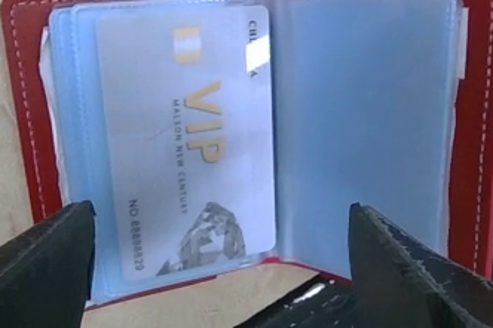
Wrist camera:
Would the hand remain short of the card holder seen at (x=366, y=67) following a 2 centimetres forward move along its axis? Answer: Yes.
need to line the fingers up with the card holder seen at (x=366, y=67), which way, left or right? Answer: Right.
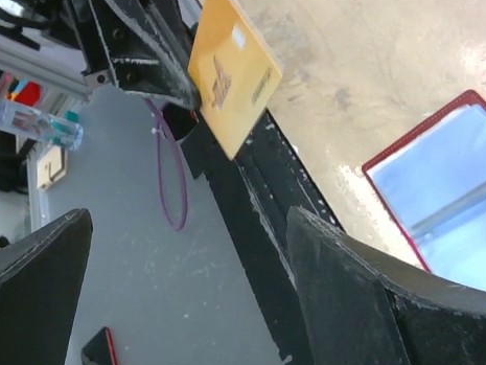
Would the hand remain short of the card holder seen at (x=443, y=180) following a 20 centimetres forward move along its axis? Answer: No.
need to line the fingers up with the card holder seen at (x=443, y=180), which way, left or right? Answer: Right.
